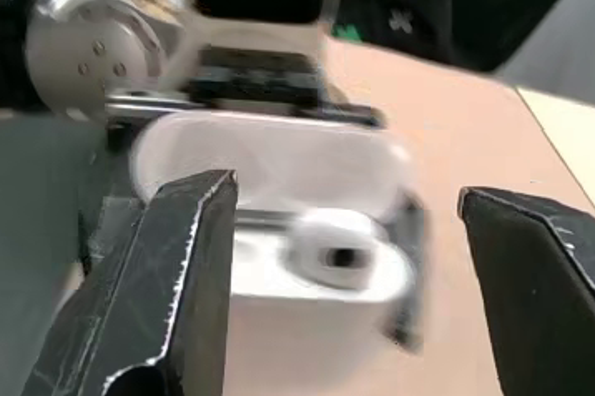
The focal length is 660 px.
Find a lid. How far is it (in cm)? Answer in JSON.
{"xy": [296, 165], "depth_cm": 13.2}
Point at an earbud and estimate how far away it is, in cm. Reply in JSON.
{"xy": [334, 243], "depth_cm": 11.7}
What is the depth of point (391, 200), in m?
0.130
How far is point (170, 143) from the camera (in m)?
0.129
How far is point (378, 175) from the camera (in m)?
0.132
